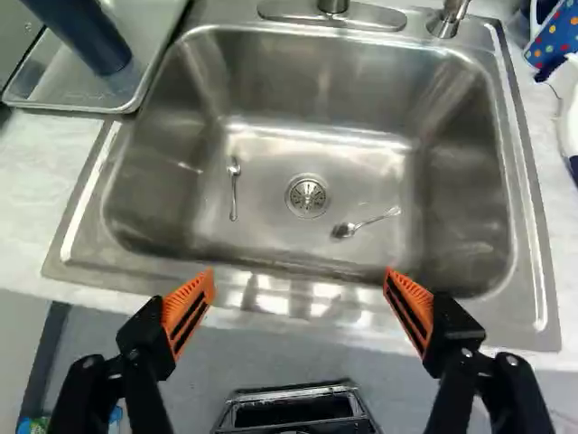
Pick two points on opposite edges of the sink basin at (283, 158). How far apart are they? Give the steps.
Physical size ≈ 61.7 cm
Edges: (100, 140), (535, 184)
Size in the image = √((535 - 100)² + (184 - 140)²) = 437 px
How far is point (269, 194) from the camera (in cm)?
51.5
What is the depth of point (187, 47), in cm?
38.2
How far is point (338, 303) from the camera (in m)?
0.252
